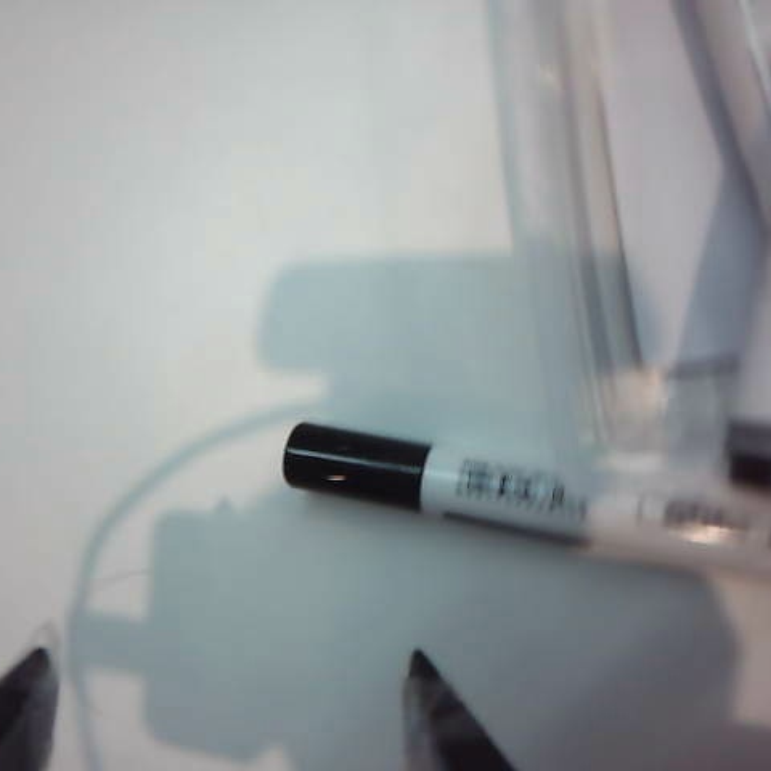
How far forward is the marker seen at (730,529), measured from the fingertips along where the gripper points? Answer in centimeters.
4.2 cm
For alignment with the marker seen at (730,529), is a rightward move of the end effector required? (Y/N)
Y
